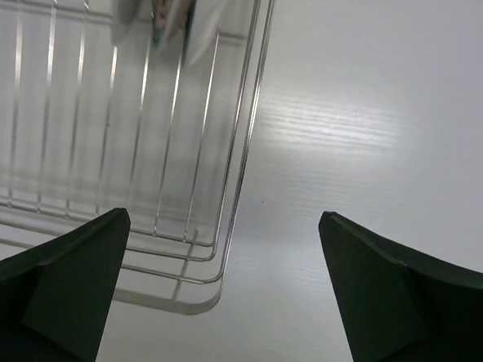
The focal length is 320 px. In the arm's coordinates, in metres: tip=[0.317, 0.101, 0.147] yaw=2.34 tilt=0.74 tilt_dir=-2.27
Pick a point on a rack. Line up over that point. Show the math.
Rack: at (69, 141)
Going straight down, the gripper lands at: (238, 173)
Gap right in the picture ~ -0.169 m
Gap up in the picture ~ 0.031 m
Picture right, in the arm's axes = (cos(yaw), sin(yaw)) = (cos(2.34), sin(2.34)) = (-0.696, 0.718)
Picture up, in the arm's axes = (-sin(yaw), cos(yaw)) = (-0.718, -0.696)
Move = gap right * picture right + gap up * picture up = -0.169 * (-0.696, 0.718) + 0.031 * (-0.718, -0.696) = (0.095, -0.143) m
Goal = tip + move = (0.317, 0.101) + (0.095, -0.143) = (0.412, -0.042) m
Length of the move = sqrt(0.095**2 + (-0.143)**2) = 0.172 m
Lined up before moving (within 0.02 m)? 0.172 >= 0.02, so no
